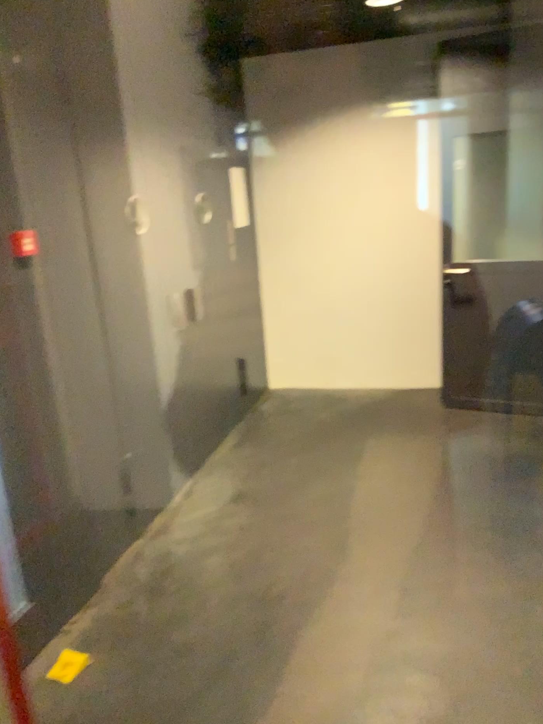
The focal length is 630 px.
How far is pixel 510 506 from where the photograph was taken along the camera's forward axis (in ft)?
10.1

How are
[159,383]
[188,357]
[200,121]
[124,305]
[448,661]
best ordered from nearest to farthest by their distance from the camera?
[448,661] → [124,305] → [159,383] → [188,357] → [200,121]

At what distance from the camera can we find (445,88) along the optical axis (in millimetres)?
3943

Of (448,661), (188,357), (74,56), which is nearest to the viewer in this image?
(448,661)

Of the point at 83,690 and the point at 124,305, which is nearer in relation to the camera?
the point at 83,690

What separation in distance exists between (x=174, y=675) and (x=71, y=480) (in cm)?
91

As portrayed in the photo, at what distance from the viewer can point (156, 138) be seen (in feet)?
11.4

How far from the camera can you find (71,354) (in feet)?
8.83

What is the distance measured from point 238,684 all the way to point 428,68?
3.97 metres

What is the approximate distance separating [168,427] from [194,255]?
123 centimetres

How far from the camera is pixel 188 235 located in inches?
157

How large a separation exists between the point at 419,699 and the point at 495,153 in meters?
3.55

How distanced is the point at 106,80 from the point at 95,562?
2225 mm

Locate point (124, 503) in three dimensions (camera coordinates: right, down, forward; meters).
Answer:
(-0.73, 0.71, 3.14)

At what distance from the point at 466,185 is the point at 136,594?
11.2 feet

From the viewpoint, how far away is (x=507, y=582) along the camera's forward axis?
2541 mm

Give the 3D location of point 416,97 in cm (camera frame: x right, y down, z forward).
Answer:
(102, -186, 441)

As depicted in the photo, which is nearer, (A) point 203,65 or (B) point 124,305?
(B) point 124,305

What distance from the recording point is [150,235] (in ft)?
11.2

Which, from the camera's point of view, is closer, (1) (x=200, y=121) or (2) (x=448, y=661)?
(2) (x=448, y=661)

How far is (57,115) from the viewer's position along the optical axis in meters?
2.59

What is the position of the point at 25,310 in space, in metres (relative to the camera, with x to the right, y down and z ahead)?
(-0.90, -0.19, 2.29)

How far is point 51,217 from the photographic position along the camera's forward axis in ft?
8.31
